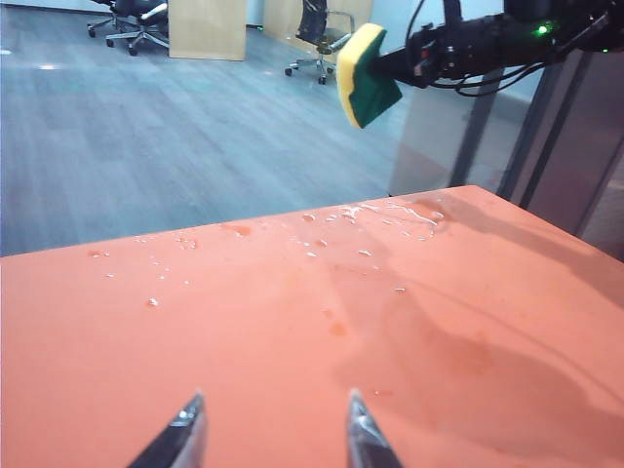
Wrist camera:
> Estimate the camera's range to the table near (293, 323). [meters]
0.39 m
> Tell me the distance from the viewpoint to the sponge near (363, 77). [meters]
0.52 m
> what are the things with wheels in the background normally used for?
sitting on
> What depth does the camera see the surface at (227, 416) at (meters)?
0.30 m
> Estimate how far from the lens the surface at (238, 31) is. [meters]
4.40 m
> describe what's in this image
A robot arm holds a yellow and green sponge above an orange-red tabletop with water droplets on it, with office chairs on a grey floor behind.
